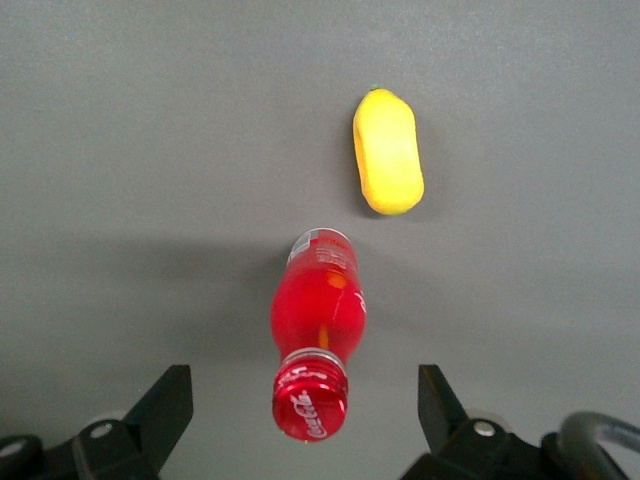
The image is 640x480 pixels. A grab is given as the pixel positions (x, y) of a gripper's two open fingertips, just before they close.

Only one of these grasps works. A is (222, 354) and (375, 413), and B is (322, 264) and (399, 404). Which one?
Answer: A

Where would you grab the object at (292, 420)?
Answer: [[224, 336], [400, 351]]

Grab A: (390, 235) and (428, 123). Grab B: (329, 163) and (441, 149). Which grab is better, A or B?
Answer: B

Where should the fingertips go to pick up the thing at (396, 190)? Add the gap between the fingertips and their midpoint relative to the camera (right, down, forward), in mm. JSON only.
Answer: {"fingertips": [[343, 157], [426, 148]], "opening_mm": 59, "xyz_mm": [43, -62, 274]}

